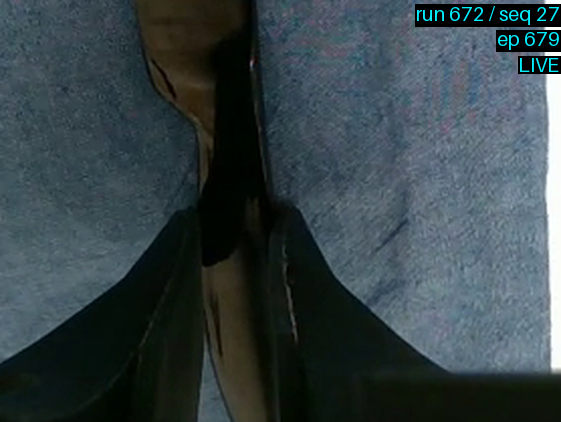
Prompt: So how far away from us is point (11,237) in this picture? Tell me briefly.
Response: I'd estimate 15.6 centimetres.

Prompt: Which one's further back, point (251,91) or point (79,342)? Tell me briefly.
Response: Point (251,91) is farther.

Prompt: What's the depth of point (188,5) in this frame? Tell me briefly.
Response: 12.2 centimetres.

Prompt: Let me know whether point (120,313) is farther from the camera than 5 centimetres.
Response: Yes

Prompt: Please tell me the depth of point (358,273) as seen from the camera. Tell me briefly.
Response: The depth is 15.9 centimetres.

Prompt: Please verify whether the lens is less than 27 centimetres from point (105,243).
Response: Yes

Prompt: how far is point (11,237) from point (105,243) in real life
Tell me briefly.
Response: 1.9 centimetres

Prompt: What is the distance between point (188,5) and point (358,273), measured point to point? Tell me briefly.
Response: Around 6.5 centimetres.

